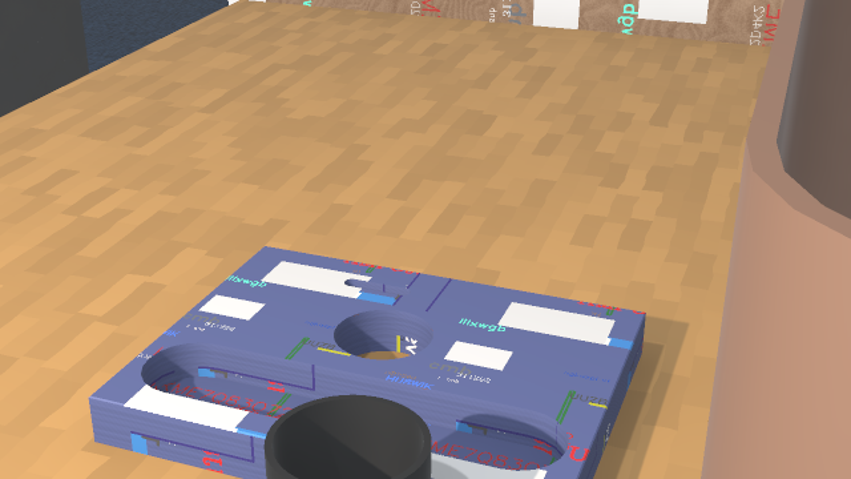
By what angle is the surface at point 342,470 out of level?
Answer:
86 degrees
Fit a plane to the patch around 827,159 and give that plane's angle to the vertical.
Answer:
0 degrees
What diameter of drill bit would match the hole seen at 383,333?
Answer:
0.038 m
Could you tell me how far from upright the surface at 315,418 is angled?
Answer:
0 degrees
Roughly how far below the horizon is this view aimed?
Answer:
25 degrees
